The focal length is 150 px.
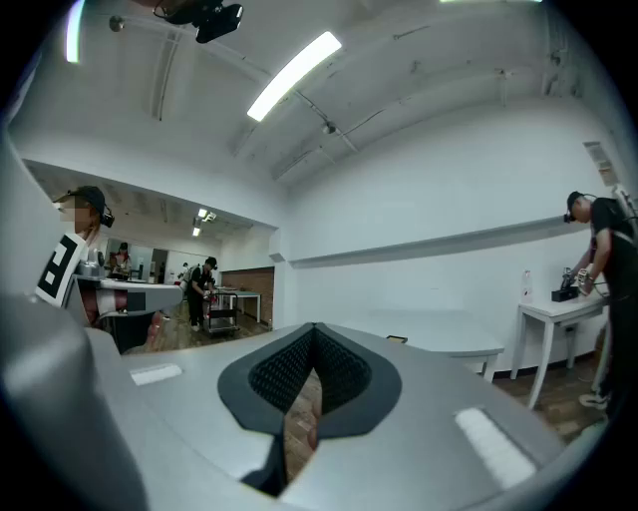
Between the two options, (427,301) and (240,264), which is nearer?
(427,301)

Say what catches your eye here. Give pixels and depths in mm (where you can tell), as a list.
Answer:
- person (598, 269)
- tabletop (439, 334): 1090 mm

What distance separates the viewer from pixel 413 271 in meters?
1.40

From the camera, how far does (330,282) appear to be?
7.033 feet

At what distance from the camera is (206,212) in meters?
3.52

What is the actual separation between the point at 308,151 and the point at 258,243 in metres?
2.63

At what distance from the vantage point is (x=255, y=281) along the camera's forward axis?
3.86 metres

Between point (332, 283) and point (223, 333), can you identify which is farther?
point (223, 333)

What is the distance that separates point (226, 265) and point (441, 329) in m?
6.85

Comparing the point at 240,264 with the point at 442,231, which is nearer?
the point at 442,231

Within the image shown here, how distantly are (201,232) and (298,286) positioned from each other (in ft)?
19.45

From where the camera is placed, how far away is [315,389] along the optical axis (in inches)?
44.70

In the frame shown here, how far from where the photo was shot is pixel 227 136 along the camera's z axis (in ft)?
6.03

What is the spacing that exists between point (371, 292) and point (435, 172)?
59.41 inches

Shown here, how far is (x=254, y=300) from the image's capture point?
3.74 m

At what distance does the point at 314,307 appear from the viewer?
7.484 feet

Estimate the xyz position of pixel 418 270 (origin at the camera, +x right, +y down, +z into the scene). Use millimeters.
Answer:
(1032, 192, 1367)

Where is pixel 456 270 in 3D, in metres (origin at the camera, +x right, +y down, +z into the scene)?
(1.299, 0.176, 1.110)
